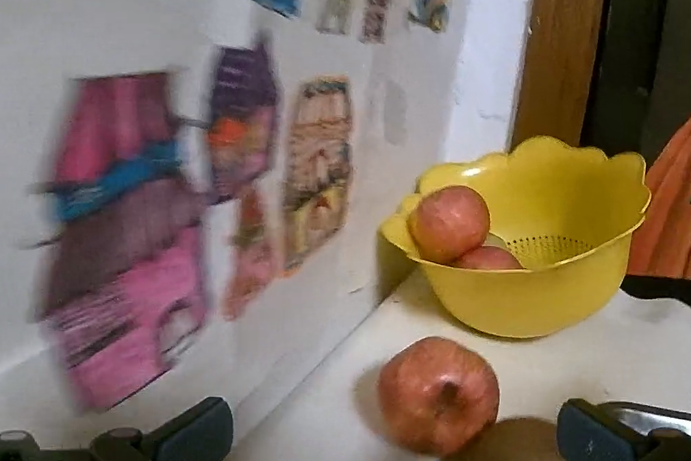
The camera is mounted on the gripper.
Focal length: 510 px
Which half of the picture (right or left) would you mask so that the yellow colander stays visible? left
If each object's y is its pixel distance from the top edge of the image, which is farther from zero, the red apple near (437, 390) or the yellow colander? the red apple
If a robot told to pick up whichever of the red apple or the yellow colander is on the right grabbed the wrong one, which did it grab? the red apple
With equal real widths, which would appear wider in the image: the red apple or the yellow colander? the red apple
